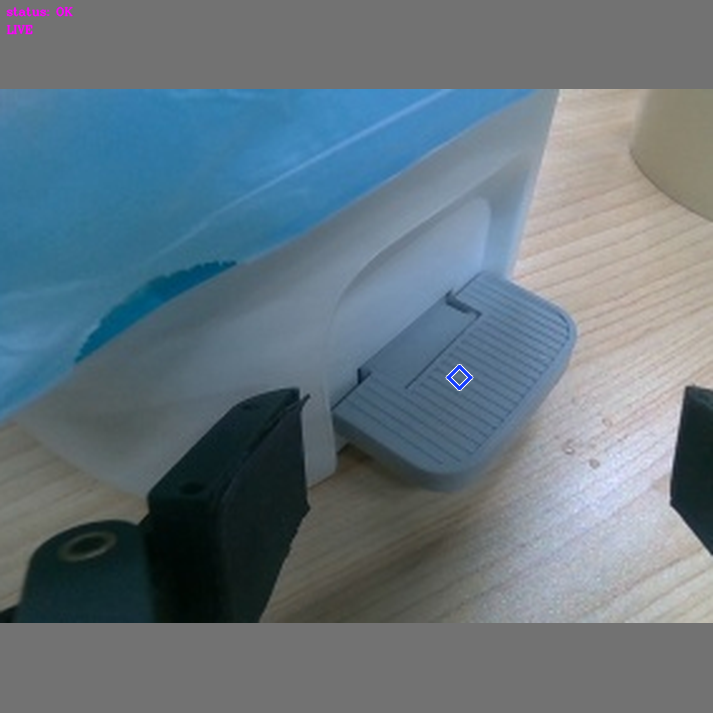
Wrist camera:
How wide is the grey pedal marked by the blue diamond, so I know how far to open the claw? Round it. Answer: 4 centimeters
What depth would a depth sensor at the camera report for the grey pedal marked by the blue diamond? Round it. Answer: 15 centimeters
